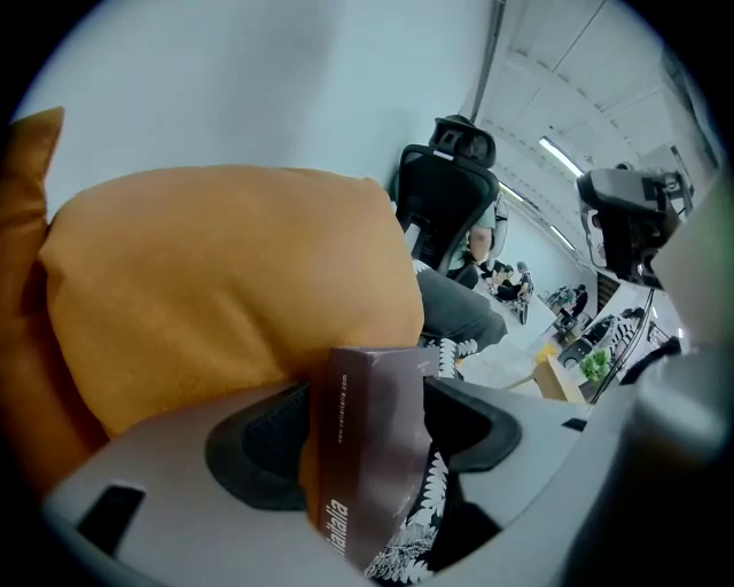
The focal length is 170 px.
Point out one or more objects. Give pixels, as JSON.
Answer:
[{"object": "book", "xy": [369, 460]}]

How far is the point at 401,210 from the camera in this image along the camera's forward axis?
89.9 centimetres

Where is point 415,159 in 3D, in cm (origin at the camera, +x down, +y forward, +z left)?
(-65.4, 70.0, -24.0)

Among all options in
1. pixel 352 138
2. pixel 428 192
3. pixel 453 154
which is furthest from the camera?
pixel 428 192

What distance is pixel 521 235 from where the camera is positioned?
411.3 centimetres

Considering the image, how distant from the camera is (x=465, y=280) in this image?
1.078 meters

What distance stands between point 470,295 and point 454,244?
0.411 m

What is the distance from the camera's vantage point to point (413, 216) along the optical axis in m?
0.816

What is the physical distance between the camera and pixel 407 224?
2.807 ft

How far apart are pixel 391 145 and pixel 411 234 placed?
0.449 meters

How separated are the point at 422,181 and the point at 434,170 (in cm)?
8.3

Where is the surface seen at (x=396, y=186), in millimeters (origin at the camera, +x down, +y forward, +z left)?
(-629, 901, -174)

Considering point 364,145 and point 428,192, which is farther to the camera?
point 428,192

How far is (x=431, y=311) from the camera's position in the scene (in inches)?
18.55

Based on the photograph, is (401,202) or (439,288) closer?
(439,288)

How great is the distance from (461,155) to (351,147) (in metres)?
0.490

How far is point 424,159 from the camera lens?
66.4 centimetres

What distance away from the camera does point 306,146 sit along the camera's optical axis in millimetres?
326
